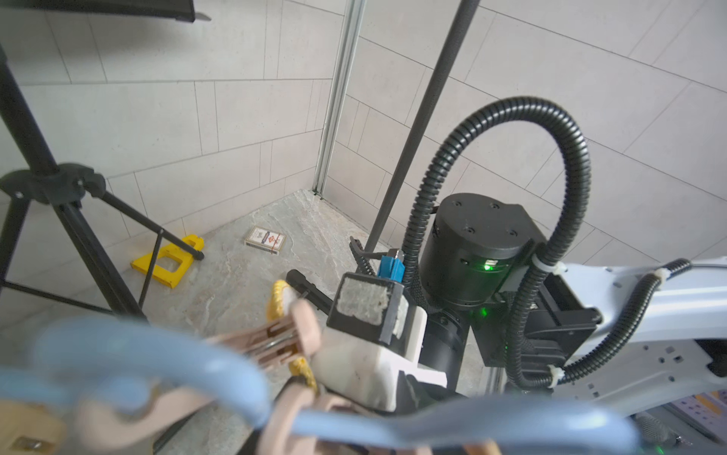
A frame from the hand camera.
Estimate, in the real 3D scene, the distance from pixel (545, 180) to pixel (229, 307).
a: 64 inches
b: 29 inches

b

Depth of pixel (229, 307) from the viewer?
a: 32 inches
b: 21 inches
c: 51 inches
d: 81 inches

b

distance camera pixel (562, 61)
a: 141 inches
b: 73 inches
c: 20 inches
d: 38 inches

c

please estimate depth for pixel (297, 59)
a: 14 inches
b: 24 inches

b

